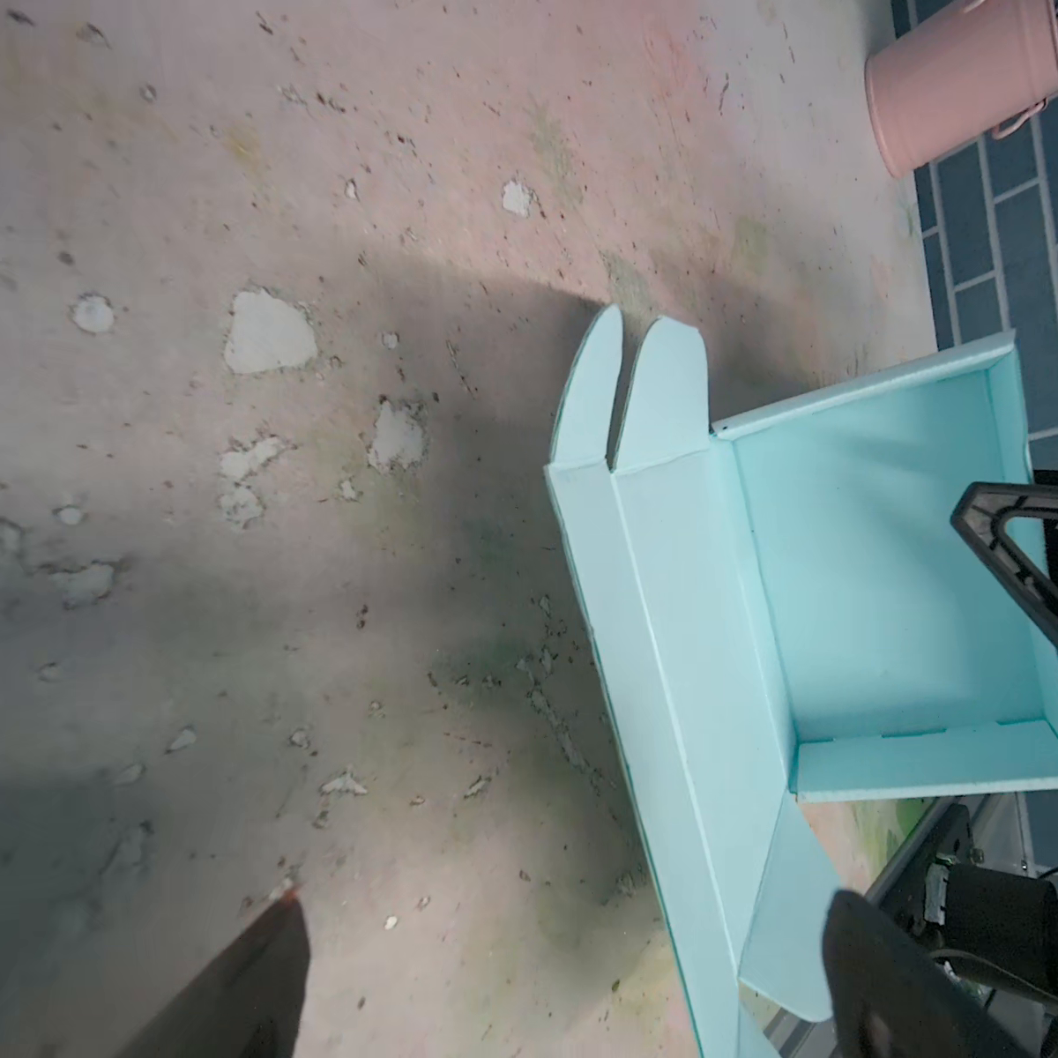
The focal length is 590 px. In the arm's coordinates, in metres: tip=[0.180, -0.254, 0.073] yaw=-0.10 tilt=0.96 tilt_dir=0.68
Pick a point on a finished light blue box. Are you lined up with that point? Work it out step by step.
Finished light blue box: at (822, 659)
Going straight down, the gripper lands at: (356, 843)
Gap right in the image ≈ 0.213 m
Gap up in the image ≈ 0.040 m
Image right, in the arm's axes = (cos(yaw), sin(yaw)) = (cos(-0.10), sin(-0.10)) = (0.995, -0.100)
Image up, in the arm's axes = (-sin(yaw), cos(yaw)) = (0.100, 0.995)
Move = gap right × image right + gap up × image up = 0.213 × (0.995, -0.100) + 0.040 × (0.100, 0.995) = (0.216, 0.019) m
Goal = tip + move = (0.180, -0.254) + (0.216, 0.019) = (0.396, -0.235) m
Length of the move = √(0.216² + 0.019²) = 0.217 m
Lined up (within 0.02 m)? 0.217 ≥ 0.02, so no
